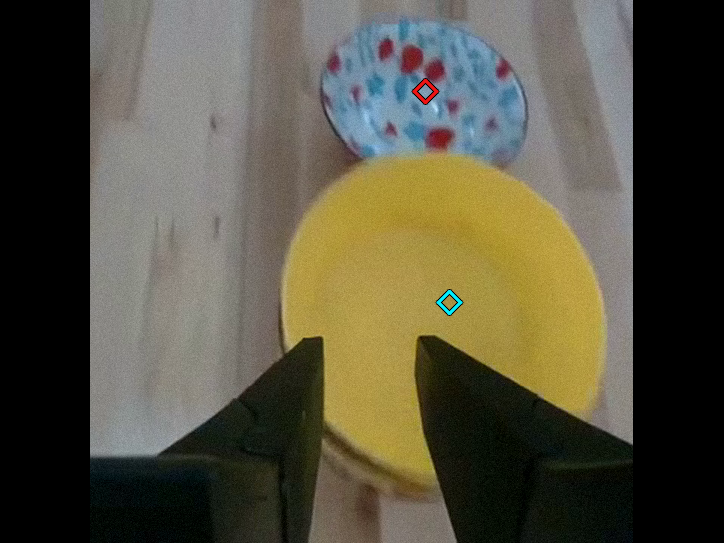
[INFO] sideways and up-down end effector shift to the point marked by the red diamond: 53 millimeters to the right and 61 millimeters up
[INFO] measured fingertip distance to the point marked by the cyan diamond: 107 millimeters
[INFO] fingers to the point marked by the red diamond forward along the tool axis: 254 millimeters
